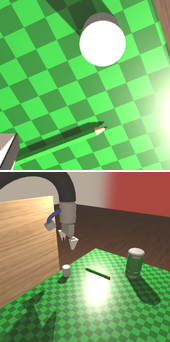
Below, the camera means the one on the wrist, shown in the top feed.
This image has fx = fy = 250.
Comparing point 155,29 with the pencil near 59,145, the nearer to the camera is point 155,29.
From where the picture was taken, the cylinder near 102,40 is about 184 mm away.
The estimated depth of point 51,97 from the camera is 255 mm.
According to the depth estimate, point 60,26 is 226 mm from the camera.
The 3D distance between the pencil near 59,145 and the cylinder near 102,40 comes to 134 mm.
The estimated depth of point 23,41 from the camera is 234 mm.
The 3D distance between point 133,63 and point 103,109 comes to 57 mm.
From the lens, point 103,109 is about 257 mm away.
